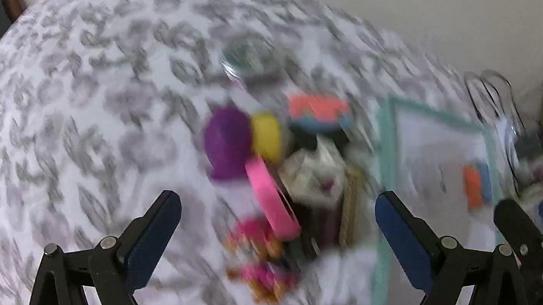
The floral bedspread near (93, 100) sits 23cm from the camera.
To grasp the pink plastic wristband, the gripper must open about 2cm.
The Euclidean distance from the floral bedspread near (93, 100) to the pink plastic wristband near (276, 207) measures 26cm.
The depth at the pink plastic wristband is 16cm.
